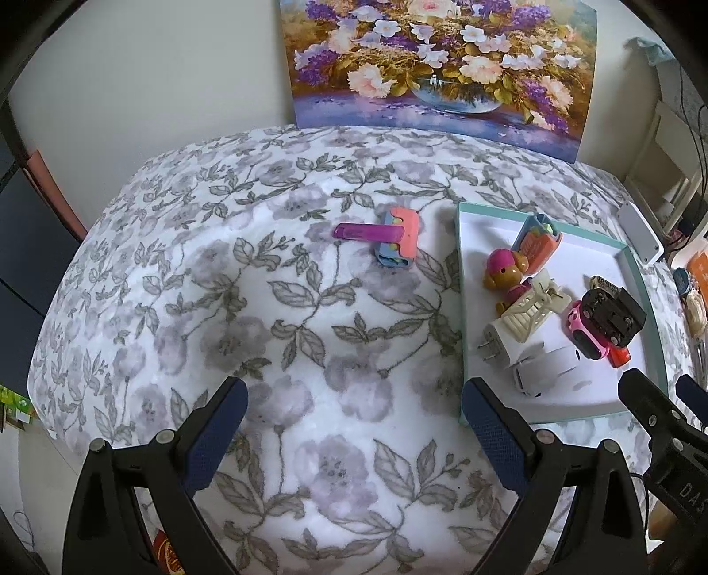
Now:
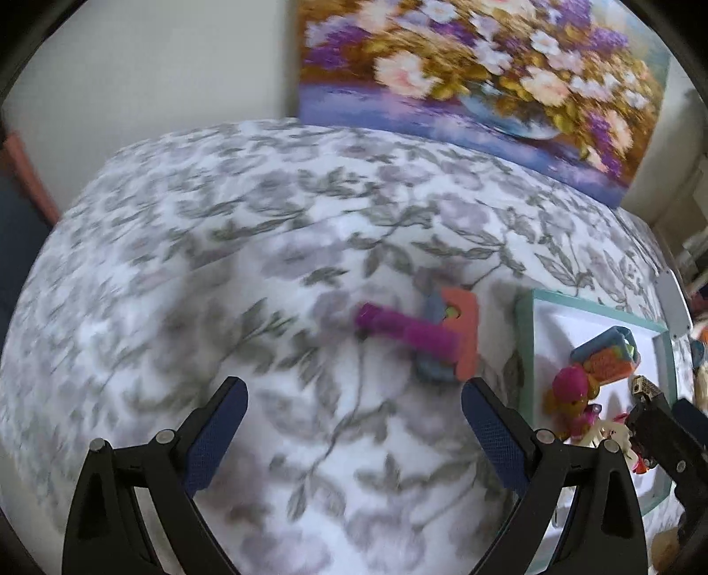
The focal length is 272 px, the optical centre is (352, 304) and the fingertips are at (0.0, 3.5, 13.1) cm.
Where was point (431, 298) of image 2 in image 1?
[384, 218]
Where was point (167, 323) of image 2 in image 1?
[205, 255]
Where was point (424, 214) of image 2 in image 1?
[384, 173]
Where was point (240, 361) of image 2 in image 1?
[256, 266]
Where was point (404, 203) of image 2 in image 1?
[369, 167]
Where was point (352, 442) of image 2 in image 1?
[330, 305]
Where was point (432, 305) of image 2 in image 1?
[384, 220]
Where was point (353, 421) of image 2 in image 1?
[331, 292]
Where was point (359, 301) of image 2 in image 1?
[337, 225]
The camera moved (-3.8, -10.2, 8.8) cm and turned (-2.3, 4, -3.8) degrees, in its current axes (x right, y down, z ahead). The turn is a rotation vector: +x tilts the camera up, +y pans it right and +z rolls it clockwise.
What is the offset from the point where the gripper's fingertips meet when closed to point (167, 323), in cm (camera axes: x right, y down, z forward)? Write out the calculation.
In image 1: (205, 255)
Lens distortion: too large to triangulate
Depth ≈ 19.6 cm
Right of the camera ≈ -16.0 cm
Down from the camera ≈ 1.7 cm
Offset = (right, down, depth) − fingertips = (-16.0, 1.7, 19.6) − (0.0, 3.5, 13.1) = (-16.0, -1.8, 6.5) cm
Between the fingers? no
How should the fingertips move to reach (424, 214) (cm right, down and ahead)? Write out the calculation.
In image 1: (384, 173)
Lens distortion: too large to triangulate
Depth ≈ 24.5 cm
Right of the camera ≈ 6.9 cm
Down from the camera ≈ -8.6 cm
Offset = (right, down, depth) − fingertips = (6.9, -8.6, 24.5) − (0.0, 3.5, 13.1) = (6.9, -12.1, 11.4) cm
Between the fingers? no
